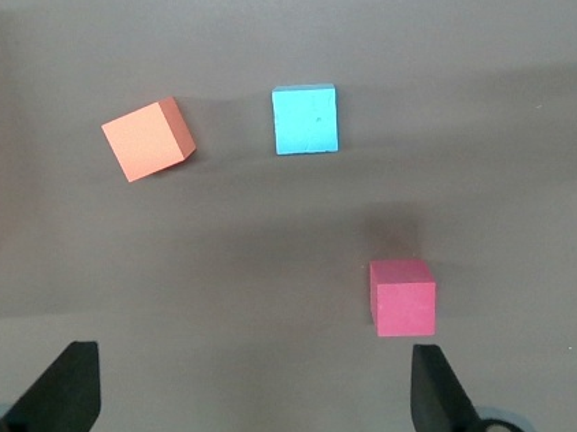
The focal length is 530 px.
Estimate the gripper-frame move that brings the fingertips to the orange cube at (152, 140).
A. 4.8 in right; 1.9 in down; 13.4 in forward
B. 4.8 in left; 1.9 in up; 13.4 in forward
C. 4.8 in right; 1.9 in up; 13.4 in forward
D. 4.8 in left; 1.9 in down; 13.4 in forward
B
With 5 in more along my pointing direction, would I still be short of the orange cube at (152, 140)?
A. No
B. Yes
B
